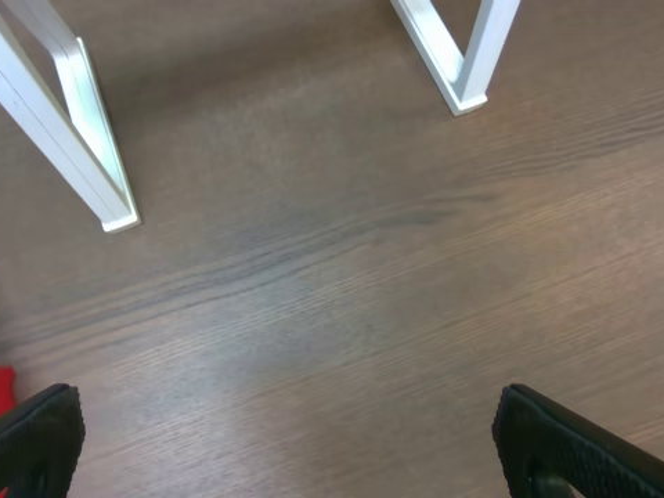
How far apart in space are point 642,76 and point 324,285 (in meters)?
0.318

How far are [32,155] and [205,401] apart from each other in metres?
0.233

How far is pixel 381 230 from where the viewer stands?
1.127ft

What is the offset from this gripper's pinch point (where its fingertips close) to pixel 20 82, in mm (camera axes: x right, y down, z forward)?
(-139, -111, 103)

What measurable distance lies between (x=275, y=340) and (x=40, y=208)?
0.205 metres

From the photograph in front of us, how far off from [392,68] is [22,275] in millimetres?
330

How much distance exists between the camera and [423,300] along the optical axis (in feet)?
1.090

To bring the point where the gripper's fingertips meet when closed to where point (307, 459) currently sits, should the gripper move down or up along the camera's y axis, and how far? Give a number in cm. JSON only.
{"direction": "down", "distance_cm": 10.8}

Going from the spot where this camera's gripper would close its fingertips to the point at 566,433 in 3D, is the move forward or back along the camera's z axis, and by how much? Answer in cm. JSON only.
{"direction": "back", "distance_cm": 2.0}

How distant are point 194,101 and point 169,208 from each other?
0.303 feet

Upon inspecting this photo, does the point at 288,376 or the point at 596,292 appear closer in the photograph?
the point at 288,376

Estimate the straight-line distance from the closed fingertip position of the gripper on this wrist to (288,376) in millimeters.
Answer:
219

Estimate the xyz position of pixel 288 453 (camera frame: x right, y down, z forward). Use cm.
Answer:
(-2.9, 13.5, 29.7)

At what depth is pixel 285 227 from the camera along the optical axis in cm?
33.7

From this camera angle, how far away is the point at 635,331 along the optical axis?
1.118ft

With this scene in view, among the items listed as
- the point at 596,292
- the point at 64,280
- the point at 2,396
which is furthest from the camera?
the point at 596,292

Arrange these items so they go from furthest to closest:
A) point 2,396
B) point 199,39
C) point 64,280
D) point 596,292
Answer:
point 199,39
point 596,292
point 64,280
point 2,396

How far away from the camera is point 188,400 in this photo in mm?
299

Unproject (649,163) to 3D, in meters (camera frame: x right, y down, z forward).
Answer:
(0.246, -0.066, 0.377)

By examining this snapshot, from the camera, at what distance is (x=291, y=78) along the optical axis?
0.371 meters

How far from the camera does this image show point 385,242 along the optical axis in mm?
341

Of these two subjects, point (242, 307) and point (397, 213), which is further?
point (397, 213)

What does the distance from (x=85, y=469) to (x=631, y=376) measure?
376 millimetres

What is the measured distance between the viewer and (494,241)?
349mm

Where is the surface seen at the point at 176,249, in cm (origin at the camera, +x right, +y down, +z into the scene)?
(-11.5, 0.1, 32.5)

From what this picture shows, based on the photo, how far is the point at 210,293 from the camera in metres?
0.319

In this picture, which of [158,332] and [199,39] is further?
[199,39]
